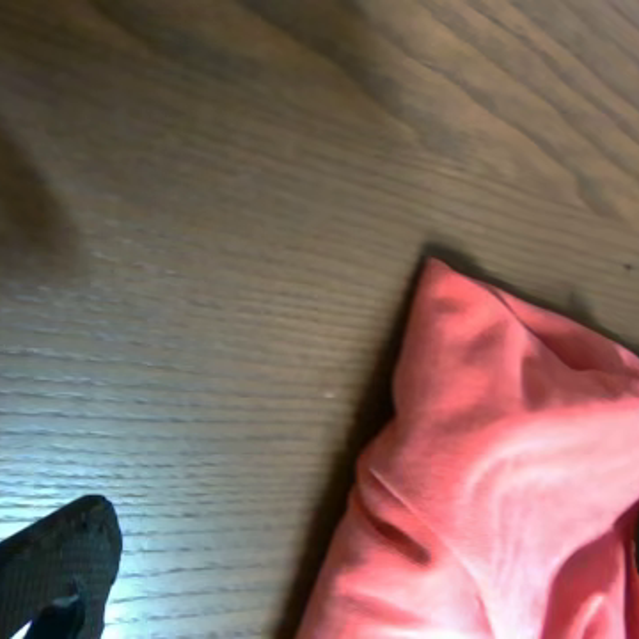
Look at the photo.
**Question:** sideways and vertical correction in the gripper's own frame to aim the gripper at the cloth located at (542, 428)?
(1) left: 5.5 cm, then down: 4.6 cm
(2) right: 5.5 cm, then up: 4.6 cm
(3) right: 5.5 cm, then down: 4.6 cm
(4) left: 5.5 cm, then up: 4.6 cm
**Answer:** (3)

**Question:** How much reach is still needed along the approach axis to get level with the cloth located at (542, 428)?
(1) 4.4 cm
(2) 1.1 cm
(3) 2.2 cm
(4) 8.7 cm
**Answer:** (4)

